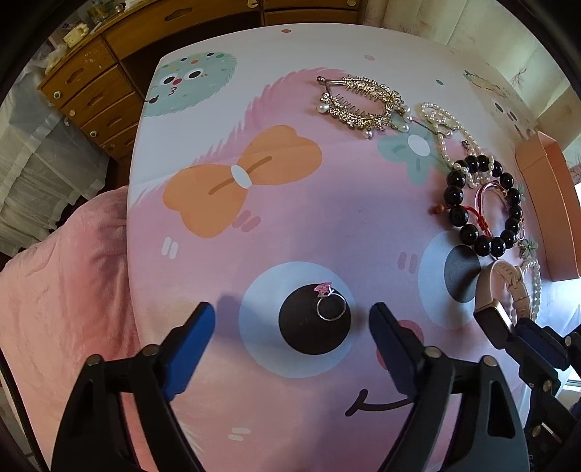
Which one is deeper in the image, the spot at pixel <339, 269> or the spot at pixel <194, 136>?
Answer:
The spot at pixel <194, 136> is more distant.
Give the depth of the spot at pixel <246, 149> relative to the camera.
Answer:
That's 5.7 inches.
Could you work out the distance between the spot at pixel <339, 269> and the spot at pixel <246, 149>?
Answer:
That's roughly 4.0 inches.
Looking at this photo, is the spot at pixel <184, 373> or the spot at pixel <170, 315> farther from where the picture was taken?
Answer:
Farther: the spot at pixel <170, 315>
Depth to the spot at pixel <208, 424>, please.
Answer:
It's roughly 4.3 inches from the lens.
